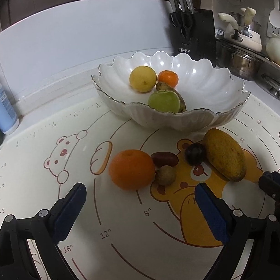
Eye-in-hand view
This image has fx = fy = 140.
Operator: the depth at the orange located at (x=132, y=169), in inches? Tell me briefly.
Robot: I'd say 5.2 in.
